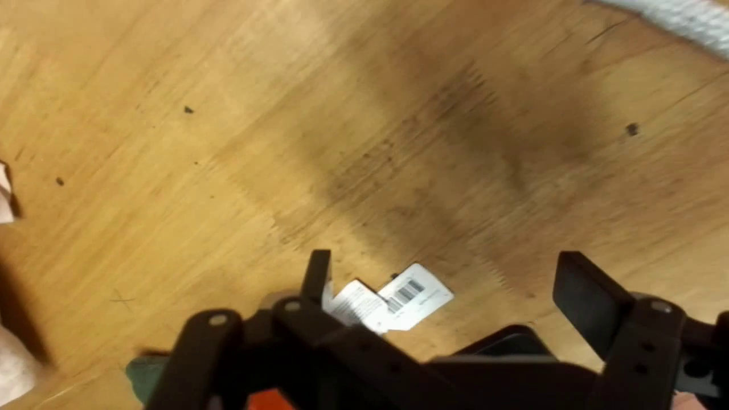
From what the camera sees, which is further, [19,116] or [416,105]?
[19,116]

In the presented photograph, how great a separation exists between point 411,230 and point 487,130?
67 millimetres

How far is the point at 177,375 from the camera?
3.47 inches

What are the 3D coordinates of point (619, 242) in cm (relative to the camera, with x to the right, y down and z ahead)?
(13.6, 1.9, 22.4)

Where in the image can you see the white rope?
(692, 23)

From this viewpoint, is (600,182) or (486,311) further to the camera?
(486,311)

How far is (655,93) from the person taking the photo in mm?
187

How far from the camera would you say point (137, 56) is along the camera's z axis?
0.200 m

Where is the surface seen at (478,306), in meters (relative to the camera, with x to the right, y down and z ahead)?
(0.068, 0.060, 0.252)

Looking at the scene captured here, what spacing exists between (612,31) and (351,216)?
14.8cm

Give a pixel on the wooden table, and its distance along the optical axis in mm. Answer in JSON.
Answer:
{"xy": [239, 143], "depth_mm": 217}

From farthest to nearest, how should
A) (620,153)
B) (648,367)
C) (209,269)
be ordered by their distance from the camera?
(209,269)
(620,153)
(648,367)

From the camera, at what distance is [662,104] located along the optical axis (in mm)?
189

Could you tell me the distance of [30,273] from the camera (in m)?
0.272

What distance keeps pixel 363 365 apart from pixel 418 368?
11 mm

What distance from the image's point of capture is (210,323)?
0.105 m

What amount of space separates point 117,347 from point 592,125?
331 mm

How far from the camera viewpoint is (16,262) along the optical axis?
0.269m

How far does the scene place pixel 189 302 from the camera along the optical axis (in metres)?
0.272
